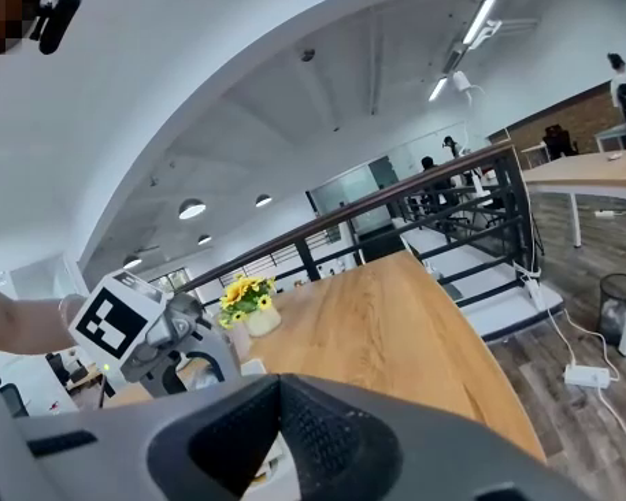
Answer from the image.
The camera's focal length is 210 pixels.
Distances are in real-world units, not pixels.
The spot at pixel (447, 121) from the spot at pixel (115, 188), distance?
7.54 m
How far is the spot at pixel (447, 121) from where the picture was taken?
5.16 m
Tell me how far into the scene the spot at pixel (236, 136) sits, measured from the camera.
4.14 m
